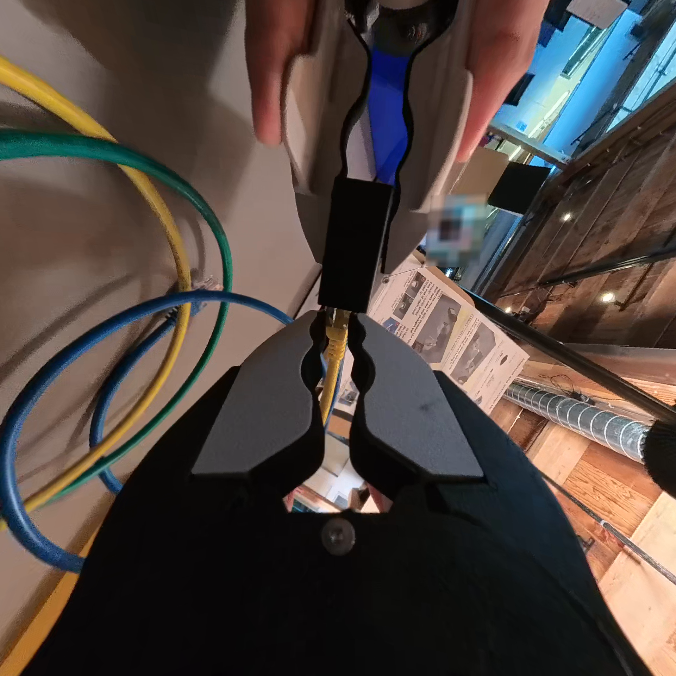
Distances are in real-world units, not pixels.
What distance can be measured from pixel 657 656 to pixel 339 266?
3.29 metres

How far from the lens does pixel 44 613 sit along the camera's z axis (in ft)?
0.75

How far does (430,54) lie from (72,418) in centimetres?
24.1

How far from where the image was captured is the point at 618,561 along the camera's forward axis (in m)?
1.90

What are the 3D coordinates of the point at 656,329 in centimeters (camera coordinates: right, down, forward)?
(324.0, -8.8, 288.2)

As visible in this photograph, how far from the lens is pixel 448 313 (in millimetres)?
521

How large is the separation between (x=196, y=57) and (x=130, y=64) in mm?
30

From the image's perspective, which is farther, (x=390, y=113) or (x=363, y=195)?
(x=390, y=113)

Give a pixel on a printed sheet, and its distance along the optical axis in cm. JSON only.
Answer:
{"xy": [450, 336], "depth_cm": 53.6}

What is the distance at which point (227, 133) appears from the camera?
0.15 metres

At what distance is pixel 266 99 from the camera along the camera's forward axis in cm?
8.7

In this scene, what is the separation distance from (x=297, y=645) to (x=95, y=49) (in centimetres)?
15.5

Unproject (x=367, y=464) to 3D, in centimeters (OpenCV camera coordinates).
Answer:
(0.8, 3.3, 7.3)

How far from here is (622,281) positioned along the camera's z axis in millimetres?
3717

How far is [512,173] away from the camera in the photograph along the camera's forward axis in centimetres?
169.1

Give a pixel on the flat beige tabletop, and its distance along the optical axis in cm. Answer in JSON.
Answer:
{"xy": [110, 55], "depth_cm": 9.0}

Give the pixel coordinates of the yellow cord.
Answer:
[164,217]

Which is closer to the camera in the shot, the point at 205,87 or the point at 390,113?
the point at 205,87

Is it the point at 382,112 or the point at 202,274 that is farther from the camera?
the point at 382,112

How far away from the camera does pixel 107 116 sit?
0.10m
